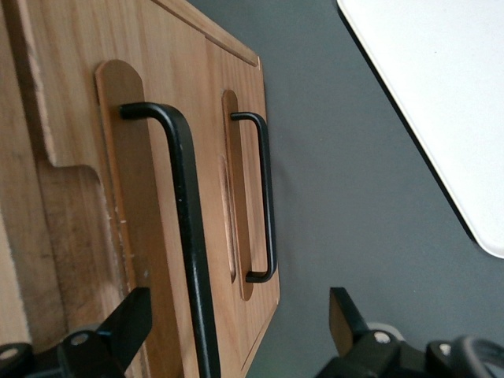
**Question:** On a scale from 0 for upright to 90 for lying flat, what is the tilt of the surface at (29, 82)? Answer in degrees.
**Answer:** 37

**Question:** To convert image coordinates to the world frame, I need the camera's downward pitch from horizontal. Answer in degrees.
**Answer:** 68

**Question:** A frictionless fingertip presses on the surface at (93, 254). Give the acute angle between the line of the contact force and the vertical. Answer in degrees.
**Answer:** 89

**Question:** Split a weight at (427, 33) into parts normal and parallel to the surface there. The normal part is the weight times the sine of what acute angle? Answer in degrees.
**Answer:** 89

